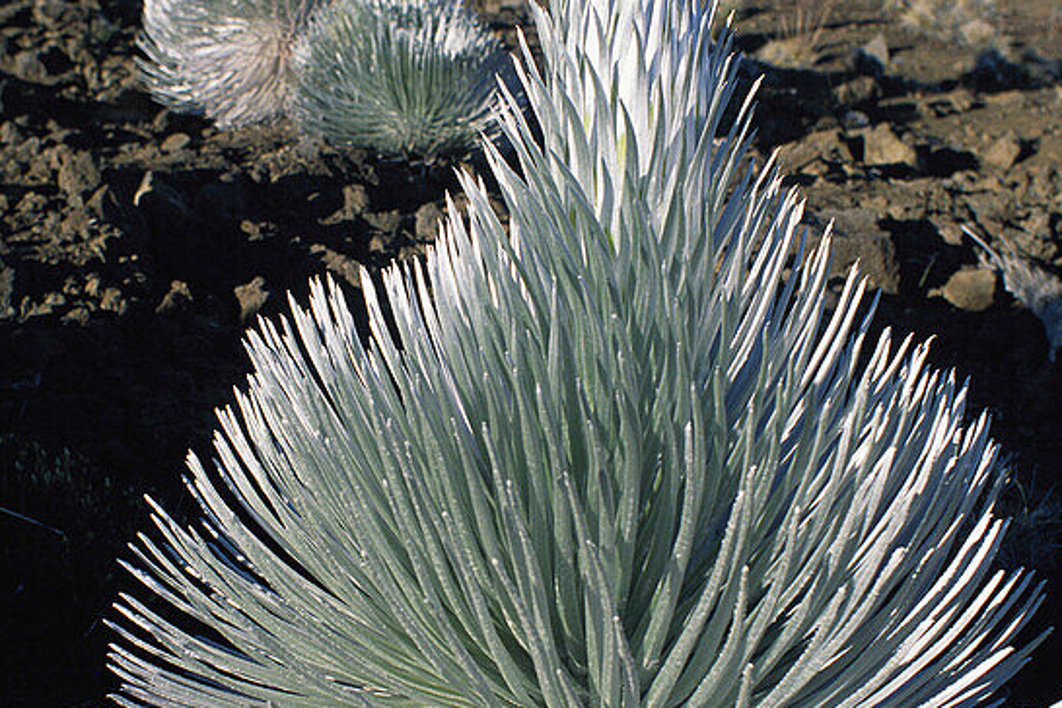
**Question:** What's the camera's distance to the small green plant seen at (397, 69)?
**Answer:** I'd estimate 283 cm.

